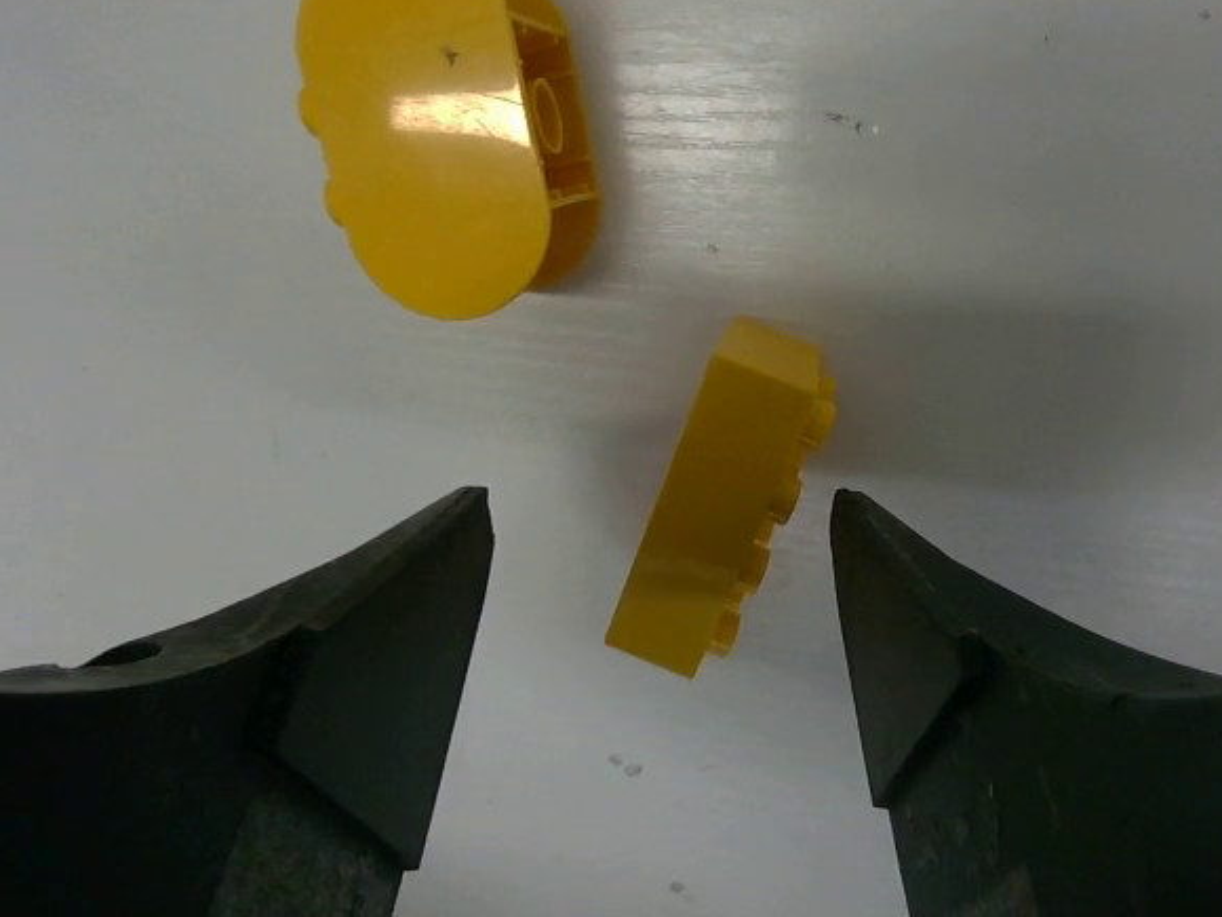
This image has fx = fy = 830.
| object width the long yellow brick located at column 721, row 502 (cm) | 2.3 |
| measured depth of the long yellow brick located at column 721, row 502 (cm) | 14.7 |
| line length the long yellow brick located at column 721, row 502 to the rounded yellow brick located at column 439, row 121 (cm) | 8.0 |
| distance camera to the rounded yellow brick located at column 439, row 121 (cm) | 13.6 |
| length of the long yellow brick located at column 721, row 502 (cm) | 6.9 |
